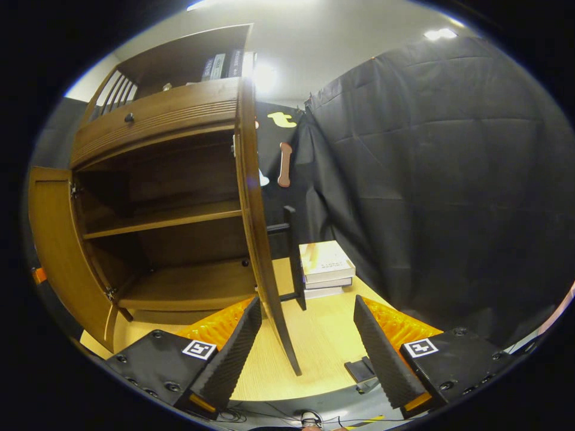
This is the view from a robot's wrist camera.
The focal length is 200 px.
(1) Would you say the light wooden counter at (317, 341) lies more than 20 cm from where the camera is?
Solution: yes
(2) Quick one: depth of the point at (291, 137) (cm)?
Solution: about 125.9 cm
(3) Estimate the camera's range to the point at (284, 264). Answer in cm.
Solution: about 88.3 cm
